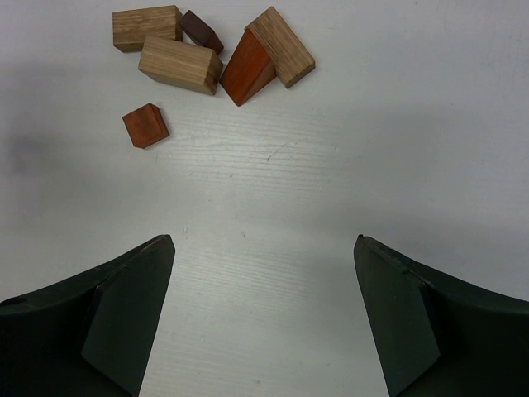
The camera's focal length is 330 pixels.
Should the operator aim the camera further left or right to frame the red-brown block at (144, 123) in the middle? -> Left
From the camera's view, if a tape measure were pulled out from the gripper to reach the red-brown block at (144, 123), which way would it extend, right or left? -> Left
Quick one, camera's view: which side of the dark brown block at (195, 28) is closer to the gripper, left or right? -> Right
